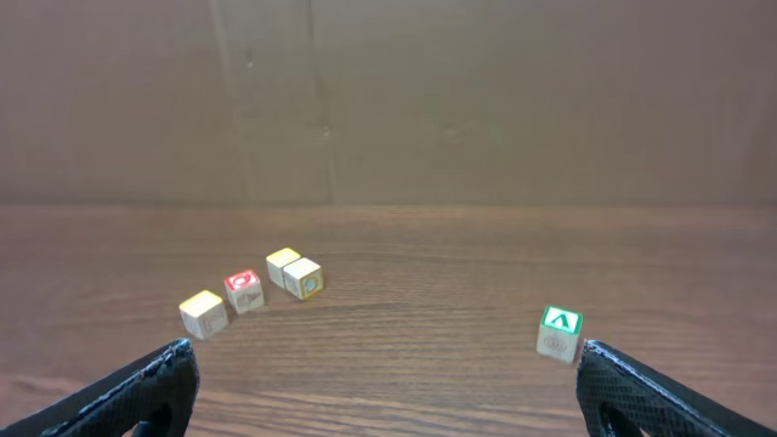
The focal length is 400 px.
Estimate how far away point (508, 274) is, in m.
0.438
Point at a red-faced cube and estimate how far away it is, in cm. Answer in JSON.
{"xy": [244, 284], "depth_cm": 40.2}
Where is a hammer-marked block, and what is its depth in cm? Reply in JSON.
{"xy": [203, 311], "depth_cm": 36.8}
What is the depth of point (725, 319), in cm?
35.8
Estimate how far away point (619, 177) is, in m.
0.578
